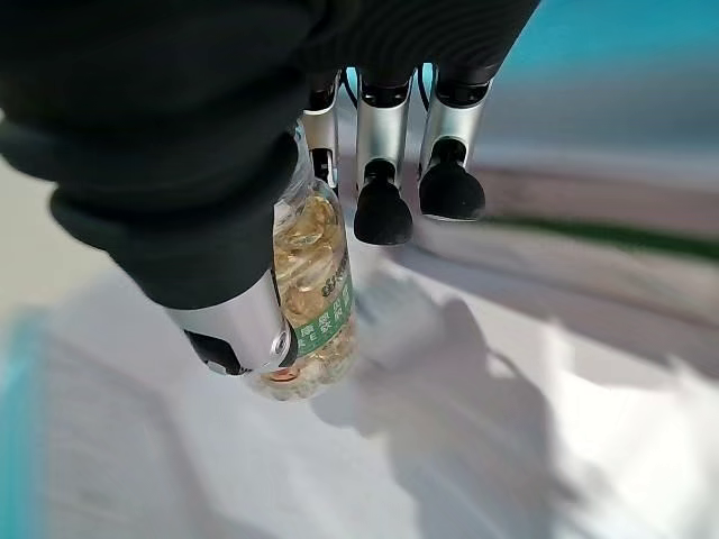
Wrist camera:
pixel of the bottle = (x=310, y=294)
